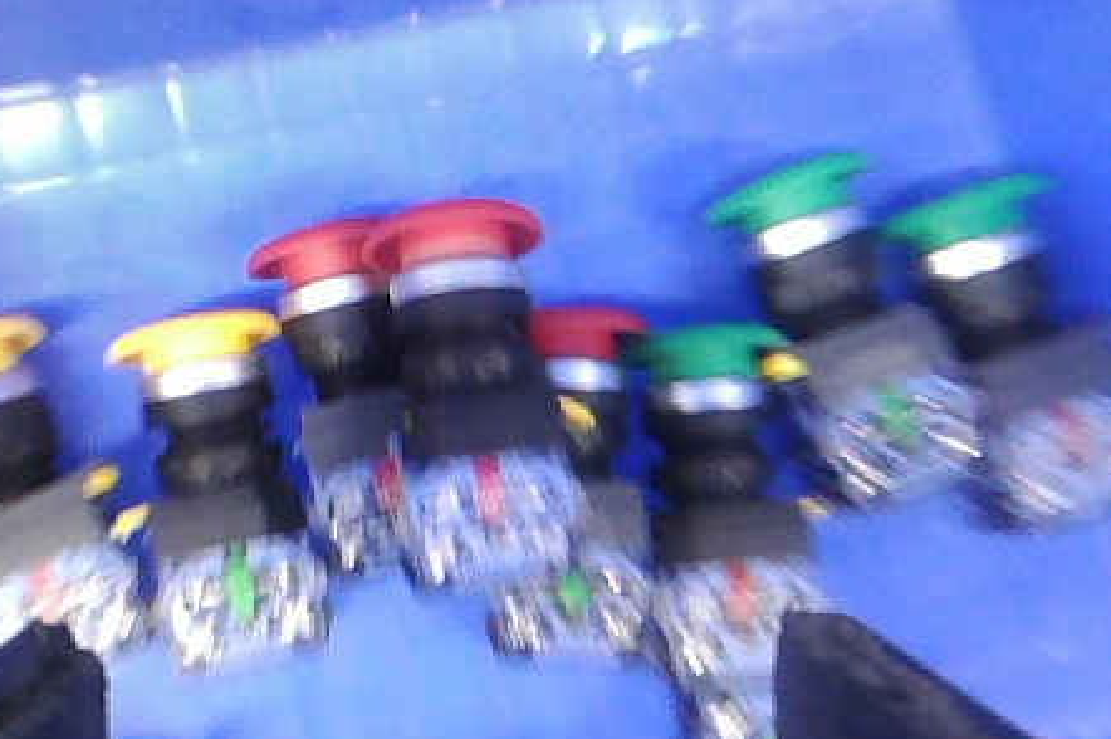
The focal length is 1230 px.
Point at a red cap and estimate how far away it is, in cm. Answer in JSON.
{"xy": [443, 229], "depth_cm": 24.8}
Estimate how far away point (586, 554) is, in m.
0.26
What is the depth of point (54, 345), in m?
0.29
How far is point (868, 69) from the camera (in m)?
0.31
